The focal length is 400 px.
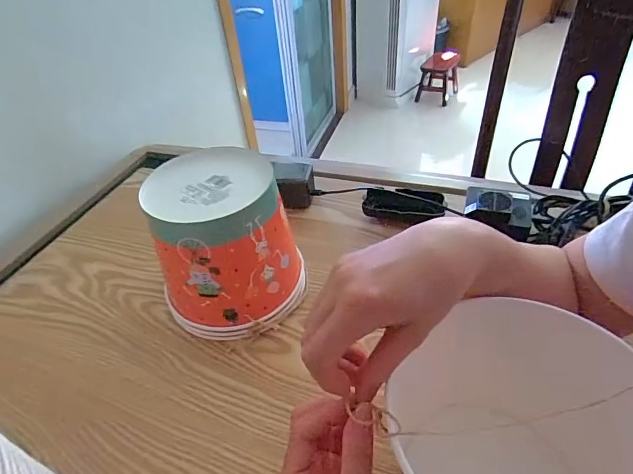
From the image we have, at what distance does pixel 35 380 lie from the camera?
42.3 cm

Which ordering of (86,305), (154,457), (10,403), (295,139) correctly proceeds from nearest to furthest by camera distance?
(154,457), (10,403), (86,305), (295,139)

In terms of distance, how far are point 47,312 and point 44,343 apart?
47mm

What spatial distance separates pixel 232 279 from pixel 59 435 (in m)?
0.21

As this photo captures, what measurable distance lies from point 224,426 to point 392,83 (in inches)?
99.91

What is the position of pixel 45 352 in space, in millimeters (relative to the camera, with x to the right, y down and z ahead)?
(-299, 127, 446)

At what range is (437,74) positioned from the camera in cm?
247.8

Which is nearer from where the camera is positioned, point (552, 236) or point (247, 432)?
point (247, 432)

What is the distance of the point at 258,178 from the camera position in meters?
0.40

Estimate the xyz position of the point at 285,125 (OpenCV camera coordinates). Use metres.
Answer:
(-0.183, -0.663, 2.399)

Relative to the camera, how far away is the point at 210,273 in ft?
1.26

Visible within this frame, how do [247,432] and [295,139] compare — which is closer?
[247,432]

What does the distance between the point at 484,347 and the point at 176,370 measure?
0.995 feet

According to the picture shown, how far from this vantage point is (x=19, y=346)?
457 millimetres

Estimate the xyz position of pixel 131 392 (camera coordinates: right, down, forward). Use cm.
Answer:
(-18.4, 15.4, 40.1)

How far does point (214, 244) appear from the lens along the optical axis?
36.8 centimetres

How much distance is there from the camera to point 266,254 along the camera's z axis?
1.314ft

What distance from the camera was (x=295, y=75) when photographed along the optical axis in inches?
85.00

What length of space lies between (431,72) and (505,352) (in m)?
2.41

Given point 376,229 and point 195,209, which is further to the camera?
point 376,229

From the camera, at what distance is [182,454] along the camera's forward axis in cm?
35.2

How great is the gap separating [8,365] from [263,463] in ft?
1.02

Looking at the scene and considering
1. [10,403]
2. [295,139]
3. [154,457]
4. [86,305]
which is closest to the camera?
[154,457]
